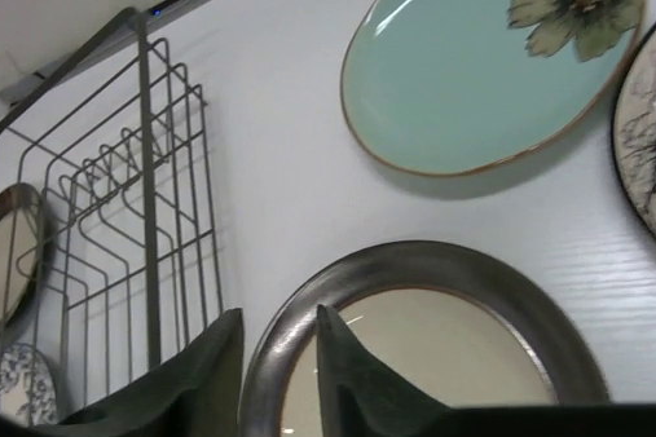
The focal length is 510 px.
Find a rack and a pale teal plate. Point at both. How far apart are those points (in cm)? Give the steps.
Rack: at (118, 170), depth ≈ 58.8 cm
Pale teal plate: at (492, 44), depth ≈ 35.5 cm
Difference in the image plane ≈ 34.6 cm
Depth difference = 58.8 − 35.5 = 23.3 cm
Distance = √(difference in the image plane² + depth difference²) = √(34.6² + 23.3²) = 41.7 cm
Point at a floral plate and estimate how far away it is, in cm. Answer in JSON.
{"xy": [14, 387], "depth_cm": 56.2}
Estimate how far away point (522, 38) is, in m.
0.341
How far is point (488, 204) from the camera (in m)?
0.321
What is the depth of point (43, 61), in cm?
79.4
